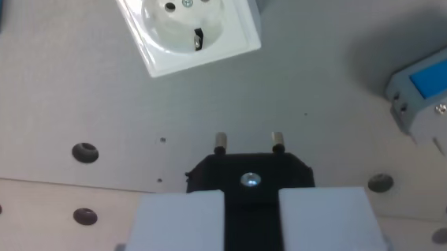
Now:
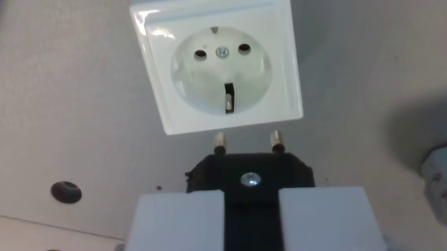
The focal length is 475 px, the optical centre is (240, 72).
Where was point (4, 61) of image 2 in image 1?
[17, 41]
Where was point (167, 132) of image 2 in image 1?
[152, 75]
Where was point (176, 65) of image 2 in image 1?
[148, 14]
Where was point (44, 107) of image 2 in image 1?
[55, 78]
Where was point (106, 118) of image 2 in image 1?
[108, 81]
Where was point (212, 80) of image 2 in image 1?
[183, 28]
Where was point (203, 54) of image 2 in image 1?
[173, 6]
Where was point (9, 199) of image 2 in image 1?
[38, 165]
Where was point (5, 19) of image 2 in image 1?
[13, 4]
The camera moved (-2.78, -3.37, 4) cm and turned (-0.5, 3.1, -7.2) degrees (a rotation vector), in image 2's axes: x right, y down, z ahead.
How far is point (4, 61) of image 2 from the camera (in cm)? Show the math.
Match in image 1: (17, 41)
Lens distortion: small
Without the rotation = (17, 41) rotated by (0.5, -3.1, 7.2) degrees = (-9, 6)
Shift in y = 6 - 61 = -55 px
Pixels from centre = 6 - 72 = -66 px
Depth = (focal length * move down - pixels from centre * move ahead) / shift = (475 * (-3.37) - (-66) * 4) / (-55) = (-1600.75 - (-264)) / (-55) = -1336.75 / (-55) = 24.3 cm
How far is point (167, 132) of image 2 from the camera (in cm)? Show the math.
Match in image 1: (152, 75)
Lens distortion: small
Without the rotation = (152, 75) rotated by (0.5, -3.1, 7.2) degrees = (126, 58)
Shift in y = 58 - 132 = -74 px
Pixels from centre = 58 - 72 = -14 px
Depth = (focal length * move down - pixels from centre * move ahead) / shift = (475 * (-3.37) - (-14) * 4) / (-74) = (-1600.75 - (-56)) / (-74) = -1544.75 / (-74) = 20.9 cm
